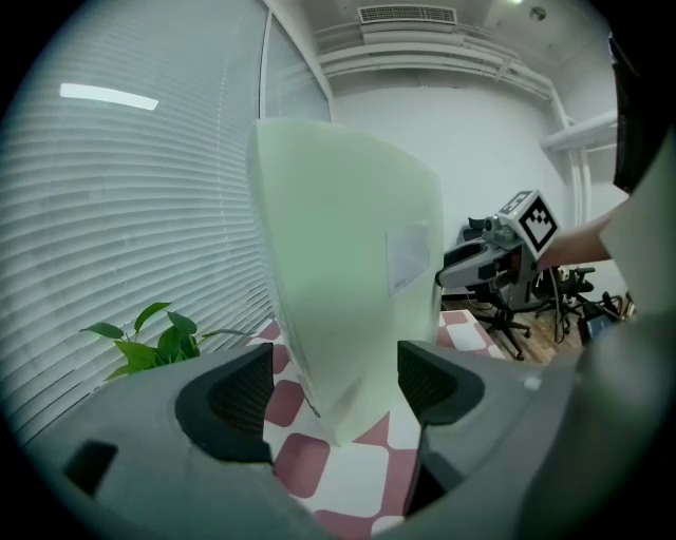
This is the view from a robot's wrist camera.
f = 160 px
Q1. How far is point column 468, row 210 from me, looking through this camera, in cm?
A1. 140.5 cm

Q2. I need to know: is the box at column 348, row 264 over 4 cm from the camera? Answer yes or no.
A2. Yes

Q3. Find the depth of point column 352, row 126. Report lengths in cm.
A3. 142.7 cm

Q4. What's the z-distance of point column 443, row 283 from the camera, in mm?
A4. 186 mm

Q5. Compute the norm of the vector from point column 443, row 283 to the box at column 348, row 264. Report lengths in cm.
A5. 16.4 cm

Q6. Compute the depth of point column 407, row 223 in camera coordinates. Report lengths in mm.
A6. 123 mm

